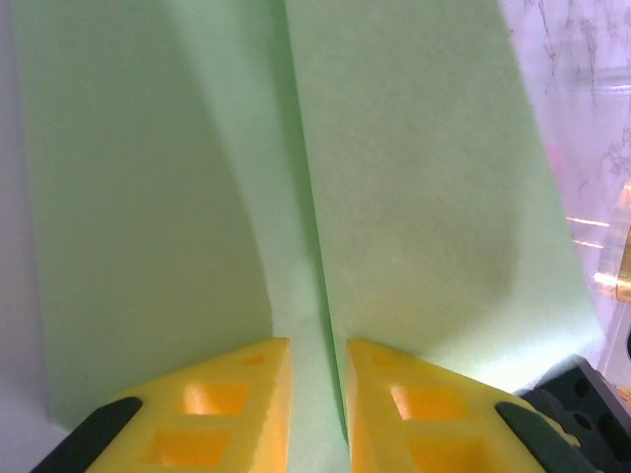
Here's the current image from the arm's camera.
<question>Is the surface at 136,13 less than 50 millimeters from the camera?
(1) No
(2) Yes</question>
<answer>(1) No</answer>
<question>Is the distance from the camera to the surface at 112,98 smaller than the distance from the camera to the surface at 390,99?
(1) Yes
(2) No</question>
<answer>(1) Yes</answer>
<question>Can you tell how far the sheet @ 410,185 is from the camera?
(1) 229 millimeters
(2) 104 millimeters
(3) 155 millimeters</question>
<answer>(2) 104 millimeters</answer>
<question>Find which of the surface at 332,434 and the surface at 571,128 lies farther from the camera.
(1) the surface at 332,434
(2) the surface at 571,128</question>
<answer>(2) the surface at 571,128</answer>
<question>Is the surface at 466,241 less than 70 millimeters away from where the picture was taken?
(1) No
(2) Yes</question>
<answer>(1) No</answer>
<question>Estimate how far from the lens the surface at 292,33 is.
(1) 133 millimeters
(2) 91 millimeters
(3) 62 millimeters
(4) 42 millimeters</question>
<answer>(2) 91 millimeters</answer>
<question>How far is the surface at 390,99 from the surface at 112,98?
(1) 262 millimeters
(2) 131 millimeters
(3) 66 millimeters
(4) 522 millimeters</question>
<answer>(3) 66 millimeters</answer>
